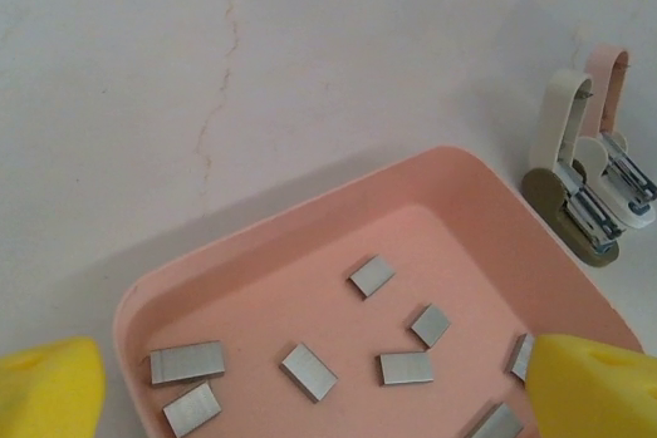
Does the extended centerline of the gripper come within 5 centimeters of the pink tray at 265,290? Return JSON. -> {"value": false}
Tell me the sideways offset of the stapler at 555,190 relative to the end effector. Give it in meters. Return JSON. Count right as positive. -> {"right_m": 0.136}
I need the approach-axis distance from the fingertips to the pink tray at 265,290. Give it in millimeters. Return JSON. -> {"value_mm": 103}
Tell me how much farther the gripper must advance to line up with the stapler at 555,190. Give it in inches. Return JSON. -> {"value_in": 6.9}
